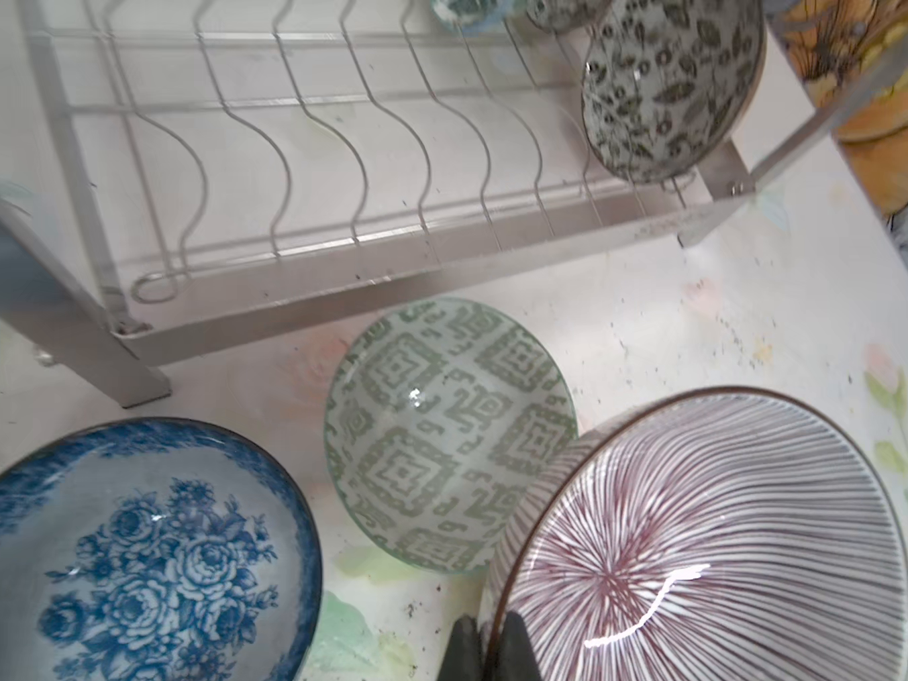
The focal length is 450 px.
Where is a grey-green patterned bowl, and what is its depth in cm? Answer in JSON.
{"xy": [449, 404], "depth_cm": 25.3}
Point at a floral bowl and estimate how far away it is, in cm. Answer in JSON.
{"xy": [109, 613], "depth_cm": 18.3}
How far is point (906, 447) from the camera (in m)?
0.392
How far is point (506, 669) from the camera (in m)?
0.076
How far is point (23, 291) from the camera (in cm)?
12.6
